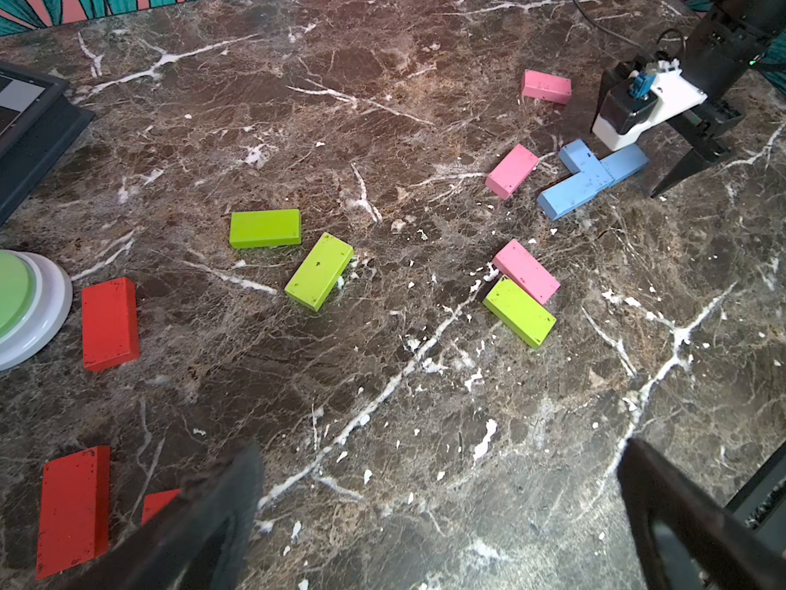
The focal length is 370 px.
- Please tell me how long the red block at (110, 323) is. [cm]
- At its longest, the red block at (110, 323) measures roughly 6cm.
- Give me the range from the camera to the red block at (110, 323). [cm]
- The red block at (110, 323) sits 28cm from the camera.
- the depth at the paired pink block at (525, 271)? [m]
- Along the camera's viewing axis, the paired pink block at (525, 271) is 0.35m out.
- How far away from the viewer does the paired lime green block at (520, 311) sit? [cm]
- The paired lime green block at (520, 311) has a depth from the camera of 33cm.
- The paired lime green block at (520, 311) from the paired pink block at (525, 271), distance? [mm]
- The direct distance between the paired lime green block at (520, 311) and the paired pink block at (525, 271) works out to 38mm.
